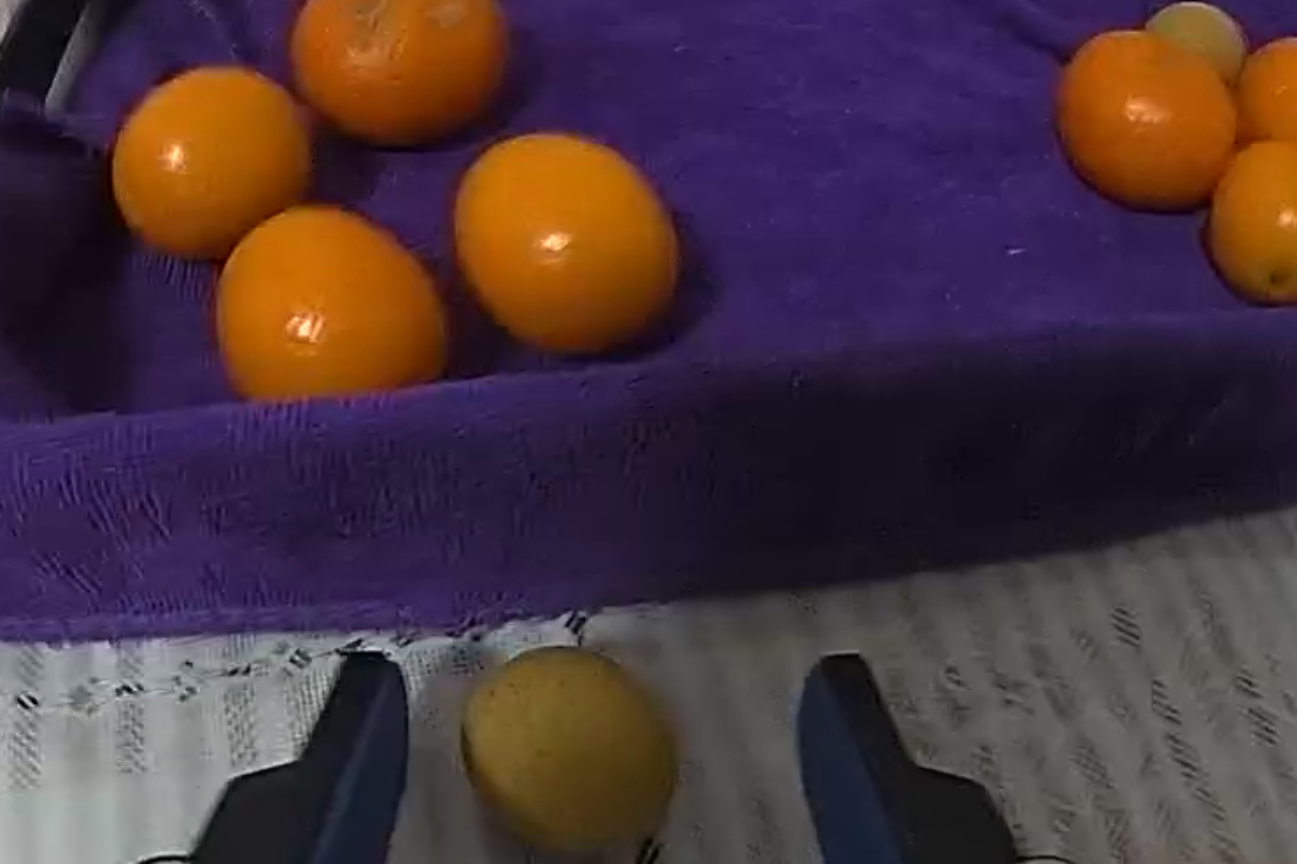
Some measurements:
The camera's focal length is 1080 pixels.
Prompt: Relative to the mandarin at (1141,111), is the camera's pointing error a rightward one?
A. yes B. no
Response: B

Prompt: If I drag the small yellow fruit at (566,736) straight toward the mandarin at (1141,111), which way does it move in the image, right or left?
A. left B. right
Response: B

Prompt: If you swept your gaze across the photo from one side edge to the other, which edge, right or left, should you start from to reach the purple towel at (917,349) as late as possible?
A. right B. left
Response: B

Prompt: Switching sharp focus from the mandarin at (1141,111) to the small yellow fruit at (566,736), should the focus distance move farther or nearer?
A. nearer B. farther
Response: A

